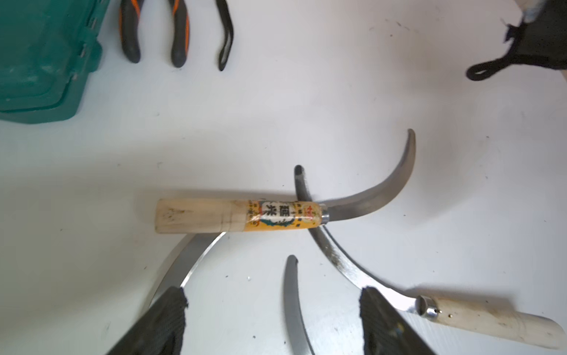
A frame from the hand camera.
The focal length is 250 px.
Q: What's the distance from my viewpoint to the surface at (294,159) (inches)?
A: 9.2 inches, roughly.
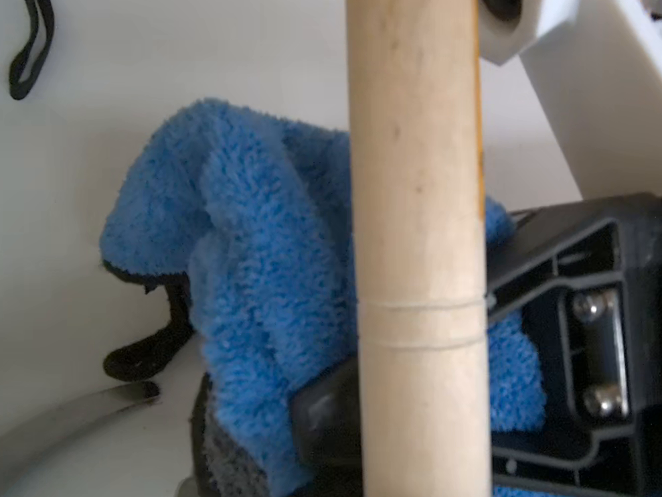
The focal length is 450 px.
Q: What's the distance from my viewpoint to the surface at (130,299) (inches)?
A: 8.6 inches, roughly.
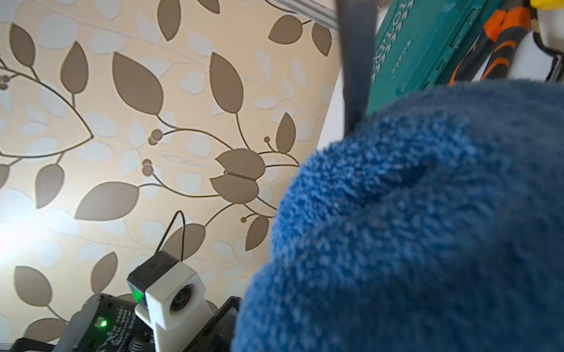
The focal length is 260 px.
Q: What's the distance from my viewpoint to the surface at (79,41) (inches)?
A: 25.6 inches, roughly.
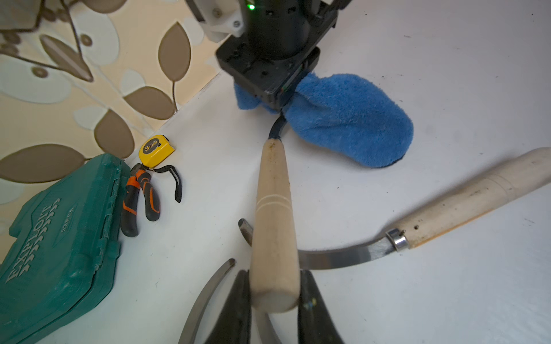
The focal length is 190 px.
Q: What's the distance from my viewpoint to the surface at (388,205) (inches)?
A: 7.3 inches, roughly.
